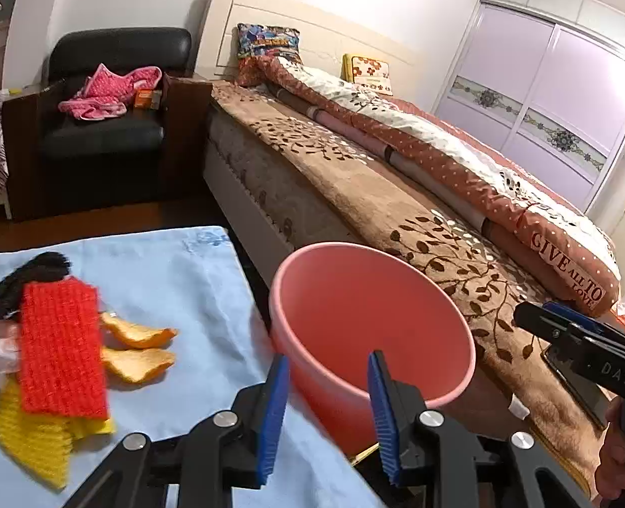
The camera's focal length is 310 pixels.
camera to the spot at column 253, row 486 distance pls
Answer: 2.3 in from the camera.
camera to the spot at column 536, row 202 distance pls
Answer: 23.4 in from the camera.
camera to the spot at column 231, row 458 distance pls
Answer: 2.5 in from the camera.
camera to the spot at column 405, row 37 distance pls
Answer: 77.9 in from the camera.
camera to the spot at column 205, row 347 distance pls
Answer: 9.9 in from the camera.
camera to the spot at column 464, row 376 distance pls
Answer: 9.9 in from the camera.
